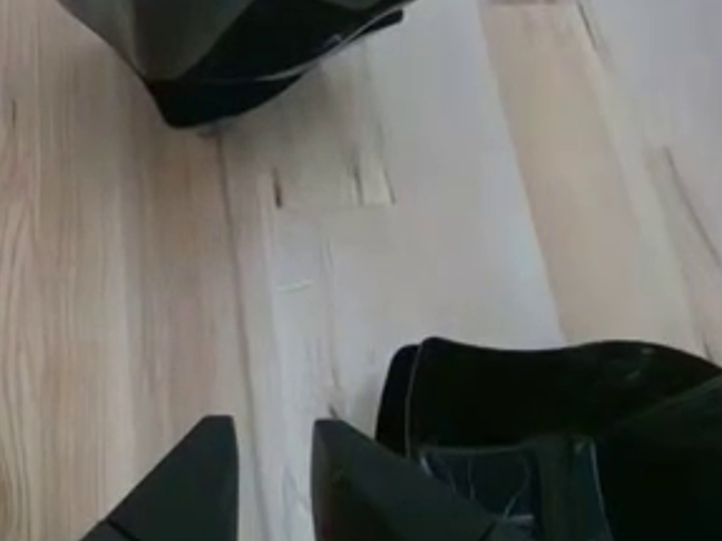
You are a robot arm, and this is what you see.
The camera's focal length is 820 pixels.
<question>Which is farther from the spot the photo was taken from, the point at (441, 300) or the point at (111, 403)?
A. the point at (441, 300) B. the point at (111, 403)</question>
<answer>A. the point at (441, 300)</answer>
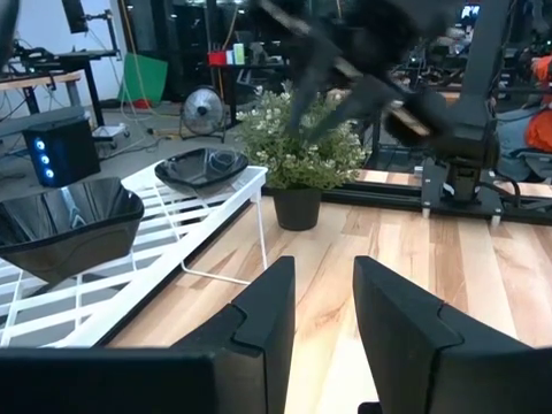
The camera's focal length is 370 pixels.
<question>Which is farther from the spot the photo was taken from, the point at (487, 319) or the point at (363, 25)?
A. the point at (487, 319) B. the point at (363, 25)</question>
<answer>A. the point at (487, 319)</answer>
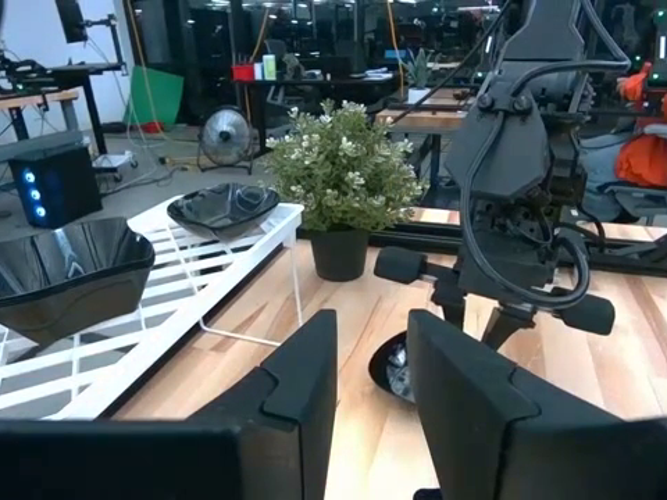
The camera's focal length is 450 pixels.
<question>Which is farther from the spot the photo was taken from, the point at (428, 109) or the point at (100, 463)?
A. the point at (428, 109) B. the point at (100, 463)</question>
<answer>A. the point at (428, 109)</answer>
